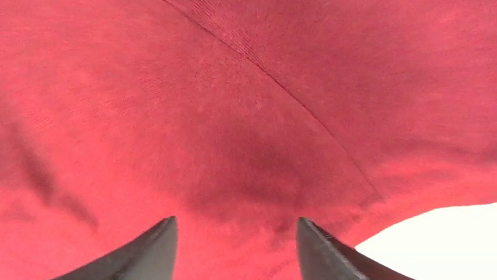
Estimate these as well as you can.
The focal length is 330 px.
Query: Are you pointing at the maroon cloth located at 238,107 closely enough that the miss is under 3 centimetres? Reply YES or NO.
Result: NO
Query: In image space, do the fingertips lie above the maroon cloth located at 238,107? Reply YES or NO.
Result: NO.
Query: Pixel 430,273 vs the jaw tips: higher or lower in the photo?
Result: Lower.
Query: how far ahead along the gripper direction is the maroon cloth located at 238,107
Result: About 2.9 centimetres.
